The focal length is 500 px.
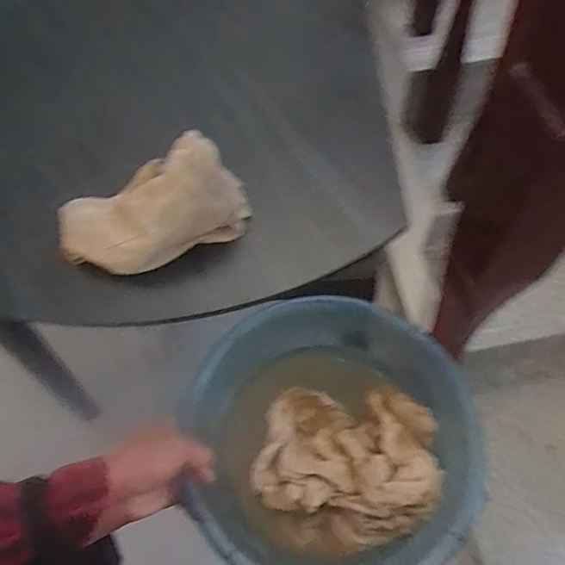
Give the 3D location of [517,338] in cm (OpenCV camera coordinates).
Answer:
(52.9, 12.7, 112.8)

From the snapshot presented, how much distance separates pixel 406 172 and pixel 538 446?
748mm

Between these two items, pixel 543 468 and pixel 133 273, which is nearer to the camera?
pixel 133 273

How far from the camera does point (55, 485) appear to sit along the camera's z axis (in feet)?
1.31

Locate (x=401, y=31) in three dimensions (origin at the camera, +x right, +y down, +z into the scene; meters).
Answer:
(0.289, -0.608, 1.210)

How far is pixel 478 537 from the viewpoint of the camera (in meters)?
1.15

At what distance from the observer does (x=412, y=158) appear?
1.19 m

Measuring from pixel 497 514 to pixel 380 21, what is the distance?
1186mm

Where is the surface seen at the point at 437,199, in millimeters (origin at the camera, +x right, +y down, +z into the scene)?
(362, -195, 1171)

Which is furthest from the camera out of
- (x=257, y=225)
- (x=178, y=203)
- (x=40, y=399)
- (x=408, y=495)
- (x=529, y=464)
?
(x=529, y=464)

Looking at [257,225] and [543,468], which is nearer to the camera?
[257,225]

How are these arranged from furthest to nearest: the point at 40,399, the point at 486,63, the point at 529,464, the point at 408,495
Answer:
the point at 529,464 > the point at 486,63 > the point at 40,399 > the point at 408,495

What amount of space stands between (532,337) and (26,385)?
3.494 feet

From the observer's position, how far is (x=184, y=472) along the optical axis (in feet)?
1.43

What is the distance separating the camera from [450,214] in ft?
3.84

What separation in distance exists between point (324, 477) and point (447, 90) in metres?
0.95

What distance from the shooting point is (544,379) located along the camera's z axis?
4.346 feet

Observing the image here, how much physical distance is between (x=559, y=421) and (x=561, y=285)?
0.38 m

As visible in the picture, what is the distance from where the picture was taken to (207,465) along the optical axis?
17.50 inches

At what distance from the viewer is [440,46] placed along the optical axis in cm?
107.5

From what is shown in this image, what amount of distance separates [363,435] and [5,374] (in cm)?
71.3

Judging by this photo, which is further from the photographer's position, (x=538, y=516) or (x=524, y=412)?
(x=524, y=412)

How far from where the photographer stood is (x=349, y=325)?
585 mm
